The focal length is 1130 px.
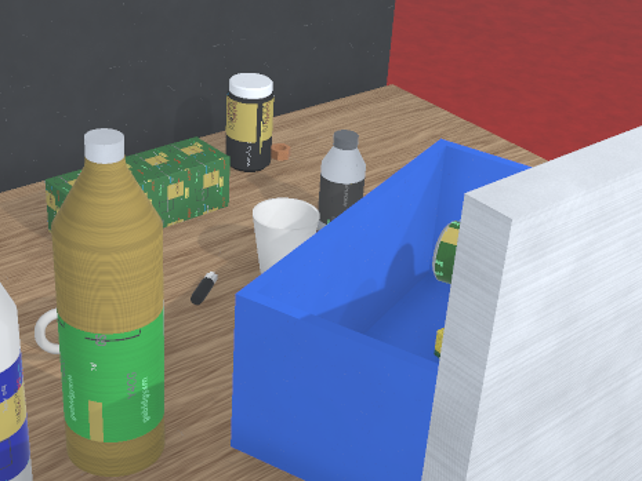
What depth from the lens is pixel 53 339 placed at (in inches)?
46.48

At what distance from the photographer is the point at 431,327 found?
1239mm

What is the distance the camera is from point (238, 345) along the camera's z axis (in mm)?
991

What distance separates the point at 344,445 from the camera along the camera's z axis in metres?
0.974

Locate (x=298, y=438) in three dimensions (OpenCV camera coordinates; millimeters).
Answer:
(-20, 176, 1000)

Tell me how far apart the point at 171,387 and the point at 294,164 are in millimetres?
522

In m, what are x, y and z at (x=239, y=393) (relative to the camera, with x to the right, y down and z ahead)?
(-0.073, 0.138, 1.016)

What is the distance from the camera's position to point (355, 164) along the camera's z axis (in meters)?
1.361

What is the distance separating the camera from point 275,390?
990 millimetres

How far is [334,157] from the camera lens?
4.462 feet

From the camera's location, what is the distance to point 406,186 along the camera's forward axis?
119.2 cm

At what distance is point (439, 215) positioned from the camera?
4.256 ft

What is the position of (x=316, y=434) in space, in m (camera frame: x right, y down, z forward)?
(-0.004, 0.170, 0.986)

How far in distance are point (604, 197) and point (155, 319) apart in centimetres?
62.9

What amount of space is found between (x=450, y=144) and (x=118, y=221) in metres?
0.484

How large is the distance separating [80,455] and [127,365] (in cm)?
11.3
